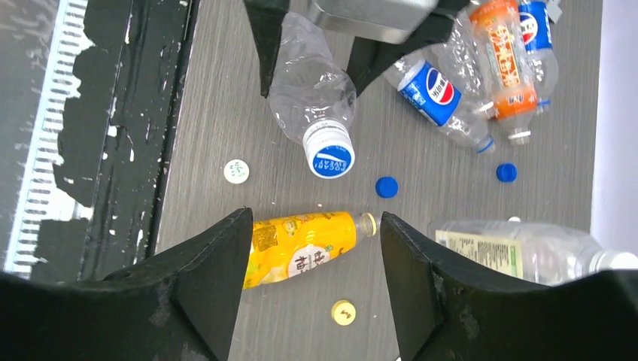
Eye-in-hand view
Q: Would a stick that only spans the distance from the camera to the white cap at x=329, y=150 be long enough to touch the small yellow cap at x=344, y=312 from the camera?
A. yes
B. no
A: B
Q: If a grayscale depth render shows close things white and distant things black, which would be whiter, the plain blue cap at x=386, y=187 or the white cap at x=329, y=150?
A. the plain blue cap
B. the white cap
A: B
